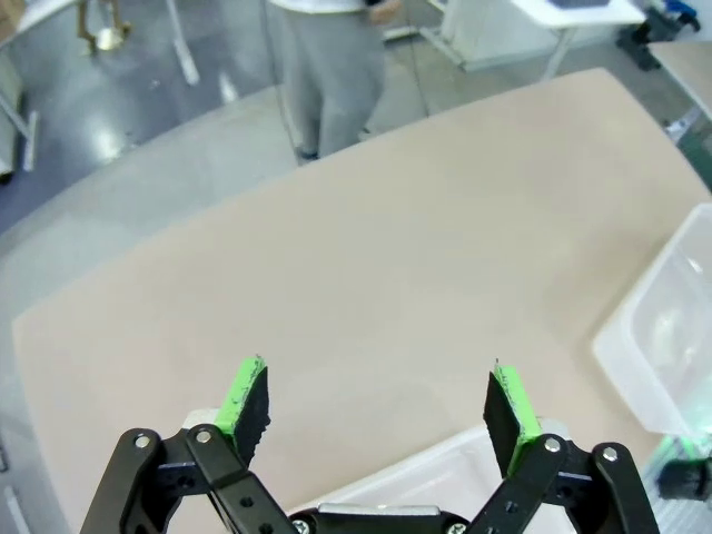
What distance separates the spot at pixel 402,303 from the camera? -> approx. 47.3 cm
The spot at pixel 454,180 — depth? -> approx. 54.5 cm
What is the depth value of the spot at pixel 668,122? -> approx. 200.2 cm
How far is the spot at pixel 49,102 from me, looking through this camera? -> approx. 173.0 cm
